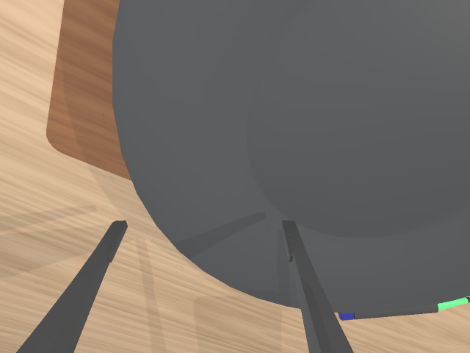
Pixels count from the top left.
The straight-line distance between the gripper tips and the plate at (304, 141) is 0.063 meters.
To reach the spot at (399, 68), the hand has to go right.
I need to move sideways to line up with the spot at (272, 52), and the move is 0.030 meters to the right.
The forward offset of the spot at (40, 70) from the gripper's fingertips along the approach axis is 0.017 meters.
Ignoring sideways offset, the spot at (399, 68) is ahead of the fingertips along the approach axis by 0.009 meters.
The approach depth from the fingertips to the spot at (272, 52) is about 0.010 meters.
